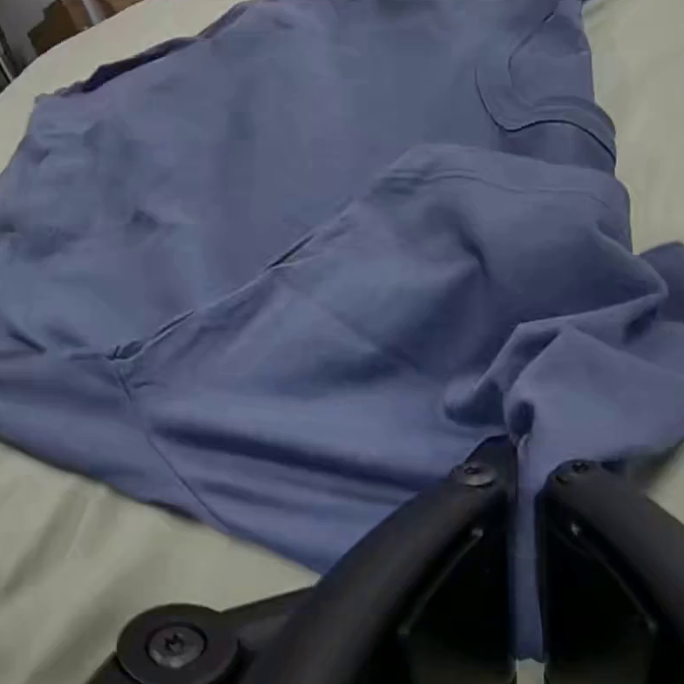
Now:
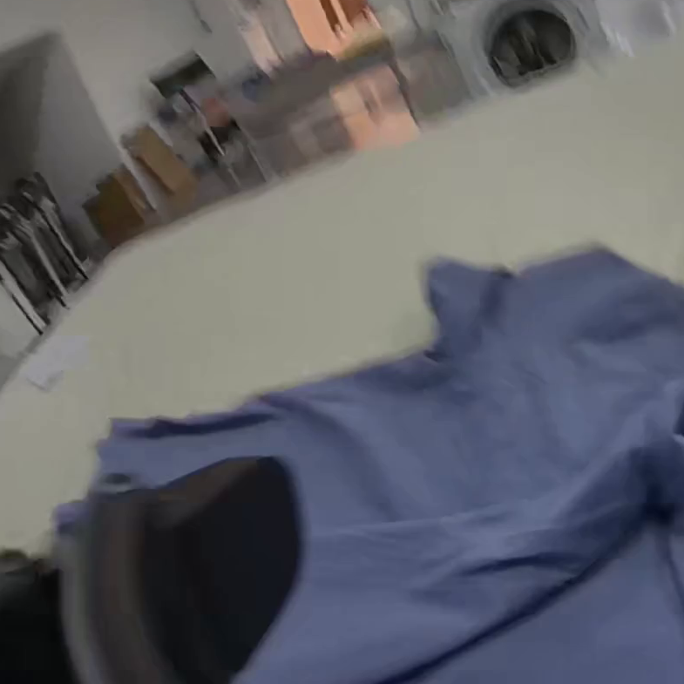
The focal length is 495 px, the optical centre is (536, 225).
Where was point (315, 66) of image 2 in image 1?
out of view
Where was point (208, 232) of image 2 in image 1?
[128, 18]
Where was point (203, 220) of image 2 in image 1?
[127, 12]
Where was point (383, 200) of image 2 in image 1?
out of view
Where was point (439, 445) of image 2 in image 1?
[244, 143]
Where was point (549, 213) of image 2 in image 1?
out of view
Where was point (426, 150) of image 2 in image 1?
out of view
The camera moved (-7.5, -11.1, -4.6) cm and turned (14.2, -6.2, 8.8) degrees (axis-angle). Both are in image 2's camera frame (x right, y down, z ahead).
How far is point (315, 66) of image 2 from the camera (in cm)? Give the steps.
In image 1: out of view, so can't triangulate
Depth by eye ≈ 165.9 cm
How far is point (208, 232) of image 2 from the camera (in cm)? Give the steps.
In image 1: (128, 18)
Lens distortion: too large to triangulate
Depth by eye ≈ 94.5 cm
